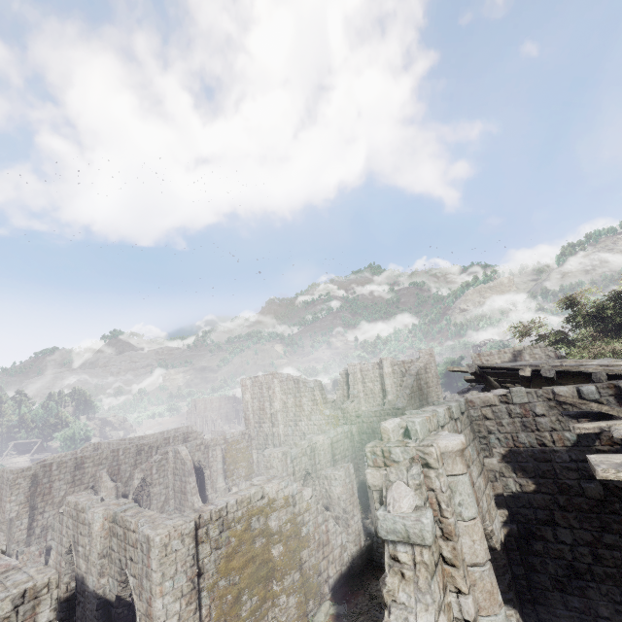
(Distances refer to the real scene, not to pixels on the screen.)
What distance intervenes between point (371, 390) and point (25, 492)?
107 ft

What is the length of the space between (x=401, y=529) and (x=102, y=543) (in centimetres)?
1386

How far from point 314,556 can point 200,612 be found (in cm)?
597

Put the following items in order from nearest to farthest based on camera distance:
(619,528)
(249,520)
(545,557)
(619,528)
(545,557)
(249,520)

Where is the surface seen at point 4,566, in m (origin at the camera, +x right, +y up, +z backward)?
(-8.43, -7.02, -8.55)

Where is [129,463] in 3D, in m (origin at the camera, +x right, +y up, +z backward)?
(-17.37, -14.57, -29.80)

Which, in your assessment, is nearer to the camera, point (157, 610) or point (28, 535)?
point (157, 610)

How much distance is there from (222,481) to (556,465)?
3093 centimetres

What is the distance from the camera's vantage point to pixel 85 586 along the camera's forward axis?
45.4 ft

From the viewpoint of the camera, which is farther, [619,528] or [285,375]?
[285,375]

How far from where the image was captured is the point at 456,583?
191 inches

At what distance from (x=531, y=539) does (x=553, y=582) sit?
106 centimetres

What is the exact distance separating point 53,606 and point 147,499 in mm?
26797

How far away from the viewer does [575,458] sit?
862cm

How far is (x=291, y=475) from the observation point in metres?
20.9

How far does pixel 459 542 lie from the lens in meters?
5.00

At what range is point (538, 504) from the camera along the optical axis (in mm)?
8930

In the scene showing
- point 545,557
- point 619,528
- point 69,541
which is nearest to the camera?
point 619,528

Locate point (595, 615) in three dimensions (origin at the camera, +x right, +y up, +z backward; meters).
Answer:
(7.39, -7.92, -8.09)

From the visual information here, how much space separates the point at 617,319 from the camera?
17375 millimetres

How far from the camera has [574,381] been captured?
34.9ft

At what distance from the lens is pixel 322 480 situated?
23.5 m

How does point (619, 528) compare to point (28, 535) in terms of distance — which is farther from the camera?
point (28, 535)
